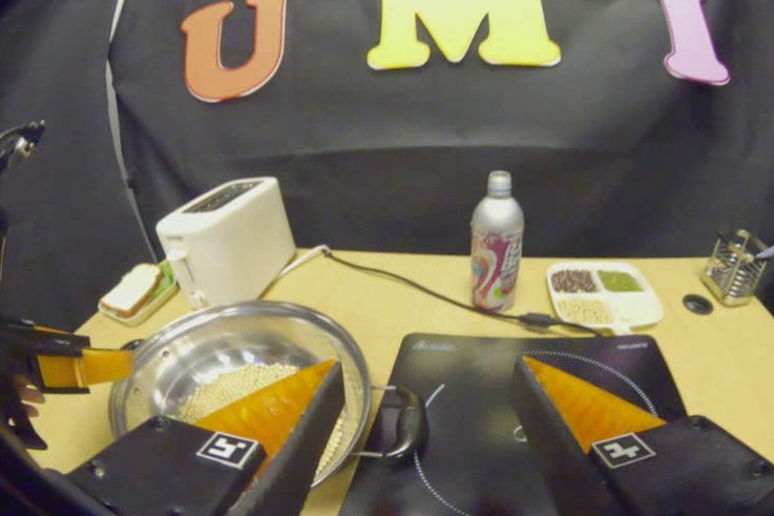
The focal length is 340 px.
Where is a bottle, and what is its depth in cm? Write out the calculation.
Location: (497, 242)
Edge pixels: (471, 242), (522, 242)
Size in the image = 522 - 471 = 51 px
Real size ≈ 6.4 cm
Distance from the camera = focal length * real size / size in the image = 340 * 6.4 / 51 = 42.7 cm
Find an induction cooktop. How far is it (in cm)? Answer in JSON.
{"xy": [485, 439], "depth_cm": 21.6}
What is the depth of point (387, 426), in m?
0.231
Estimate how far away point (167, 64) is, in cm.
57.2
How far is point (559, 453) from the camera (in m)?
0.080
